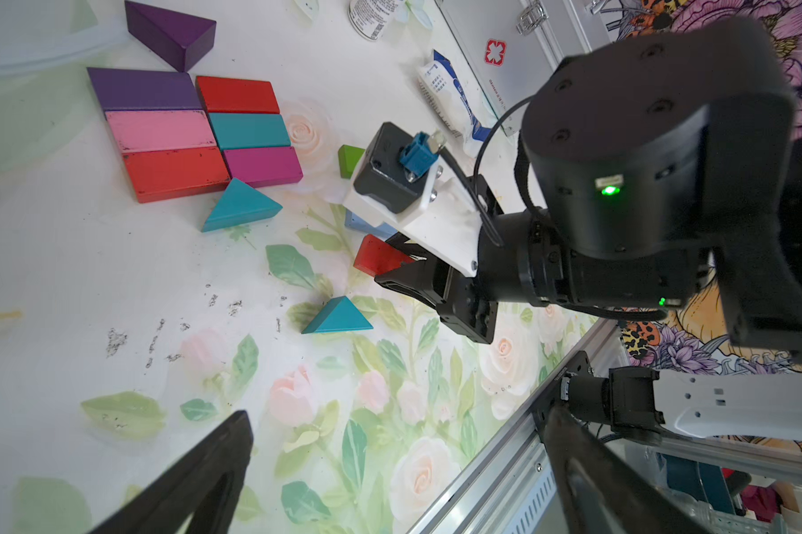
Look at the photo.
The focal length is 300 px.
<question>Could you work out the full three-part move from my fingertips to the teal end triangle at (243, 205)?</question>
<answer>12.2 centimeters to the left, 1.8 centimeters up, 16.1 centimeters forward.</answer>
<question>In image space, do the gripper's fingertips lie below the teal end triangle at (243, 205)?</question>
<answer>Yes.</answer>
